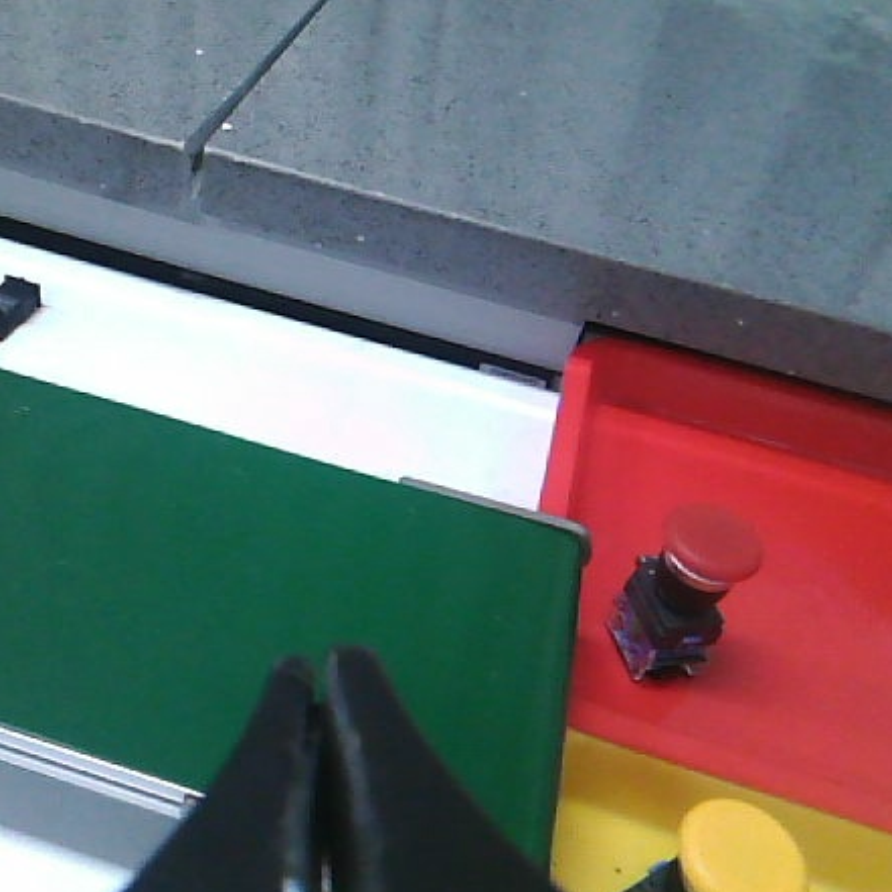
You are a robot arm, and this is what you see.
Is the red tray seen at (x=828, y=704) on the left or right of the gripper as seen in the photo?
Right.
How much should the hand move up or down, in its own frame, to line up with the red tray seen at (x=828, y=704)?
Down: 0.178 m.
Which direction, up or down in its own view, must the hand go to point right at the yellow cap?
Down.
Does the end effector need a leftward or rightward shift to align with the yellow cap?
Right.
